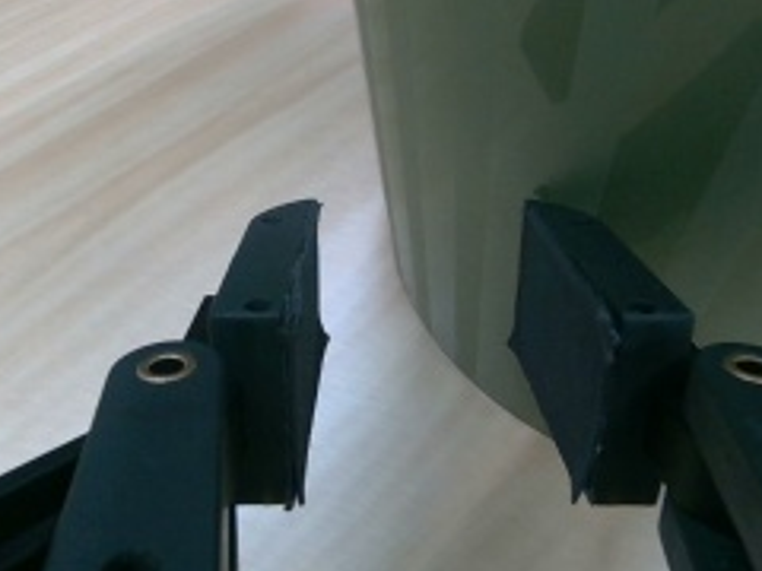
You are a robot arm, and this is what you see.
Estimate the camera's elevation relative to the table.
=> 0.153 m
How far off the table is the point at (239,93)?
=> 0.000 m
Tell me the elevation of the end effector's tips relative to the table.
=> 0.060 m
